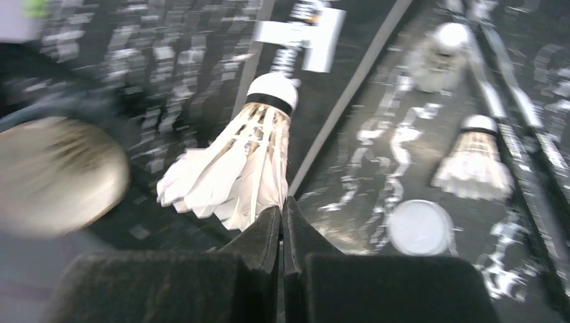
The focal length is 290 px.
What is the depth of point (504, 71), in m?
0.316
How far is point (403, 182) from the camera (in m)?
0.345
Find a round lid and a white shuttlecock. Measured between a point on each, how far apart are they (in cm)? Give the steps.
Round lid: at (420, 227), depth ≈ 33.5 cm
White shuttlecock: at (232, 168), depth ≈ 12.4 cm
Offset in the image plane ≈ 19.3 cm
Depth offset = 33.5 − 12.4 = 21.1 cm
Straight-line distance = √(offset in the image plane² + depth offset²) = √(19.3² + 21.1²) = 28.6 cm
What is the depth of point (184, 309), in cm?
3.0
